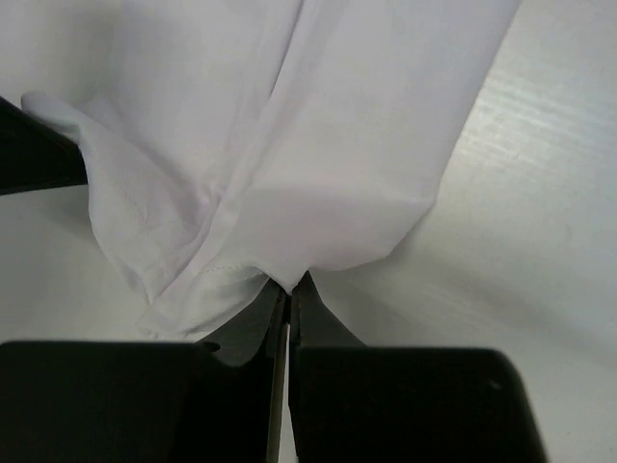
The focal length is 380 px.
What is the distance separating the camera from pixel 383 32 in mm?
194

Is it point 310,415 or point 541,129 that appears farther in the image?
point 541,129

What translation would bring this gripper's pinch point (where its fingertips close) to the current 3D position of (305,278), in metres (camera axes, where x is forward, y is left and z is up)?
(-0.018, -0.005, 0.002)

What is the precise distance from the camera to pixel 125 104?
25.1 cm

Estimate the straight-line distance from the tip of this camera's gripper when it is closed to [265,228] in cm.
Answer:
7.0

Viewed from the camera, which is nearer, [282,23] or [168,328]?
[282,23]

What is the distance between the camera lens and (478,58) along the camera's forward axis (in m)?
0.182

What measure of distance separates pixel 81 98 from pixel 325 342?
274mm

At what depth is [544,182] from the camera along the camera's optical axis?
0.587 feet

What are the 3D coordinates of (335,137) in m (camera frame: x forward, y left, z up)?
(0.208, -0.014, 0.055)

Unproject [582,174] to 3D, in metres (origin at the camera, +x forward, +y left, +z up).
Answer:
(0.174, -0.127, 0.029)

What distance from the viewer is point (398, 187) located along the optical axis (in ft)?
0.657

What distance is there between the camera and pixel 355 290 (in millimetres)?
215

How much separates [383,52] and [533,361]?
6.92 inches

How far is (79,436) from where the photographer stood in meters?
0.029

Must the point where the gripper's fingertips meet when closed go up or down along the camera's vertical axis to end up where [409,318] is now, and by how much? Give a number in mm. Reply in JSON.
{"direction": "down", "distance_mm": 28}

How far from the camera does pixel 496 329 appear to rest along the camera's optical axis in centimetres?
19.3

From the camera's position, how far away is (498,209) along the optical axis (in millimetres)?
187

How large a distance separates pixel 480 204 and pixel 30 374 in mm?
194

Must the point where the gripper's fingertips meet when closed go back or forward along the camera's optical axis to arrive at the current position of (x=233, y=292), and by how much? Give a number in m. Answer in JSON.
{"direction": "forward", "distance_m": 0.023}

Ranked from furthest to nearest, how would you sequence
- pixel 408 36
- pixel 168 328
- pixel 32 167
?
pixel 168 328 > pixel 408 36 > pixel 32 167

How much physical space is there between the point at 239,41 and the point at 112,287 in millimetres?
191

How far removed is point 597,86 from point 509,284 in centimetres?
9.8

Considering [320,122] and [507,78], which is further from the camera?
[320,122]

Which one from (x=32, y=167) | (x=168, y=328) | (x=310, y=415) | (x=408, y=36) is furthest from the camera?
(x=168, y=328)

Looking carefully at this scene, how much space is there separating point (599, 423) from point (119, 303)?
0.298m

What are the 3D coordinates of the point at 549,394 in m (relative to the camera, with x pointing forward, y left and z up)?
(0.189, -0.122, -0.080)
